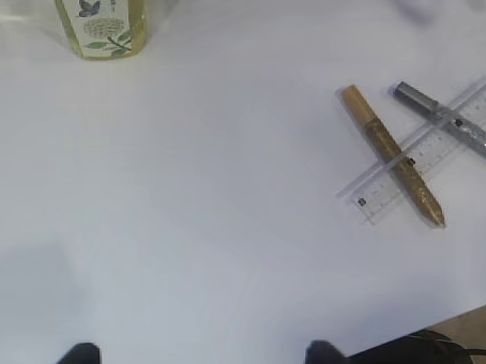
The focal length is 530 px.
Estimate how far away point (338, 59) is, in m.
0.424
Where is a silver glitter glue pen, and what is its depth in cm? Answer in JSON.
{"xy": [467, 133], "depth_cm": 40.9}
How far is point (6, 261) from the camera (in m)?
0.387
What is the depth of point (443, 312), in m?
0.395
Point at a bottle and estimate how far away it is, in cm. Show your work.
Pixel: (105, 29)
Edge pixels: (65, 29), (146, 29)
Apparent size = 146 − 65 = 81 px
Real size ≈ 6.0 cm
Depth = focal length × real size / apparent size = 530 × 6.0 / 81 = 39.3 cm
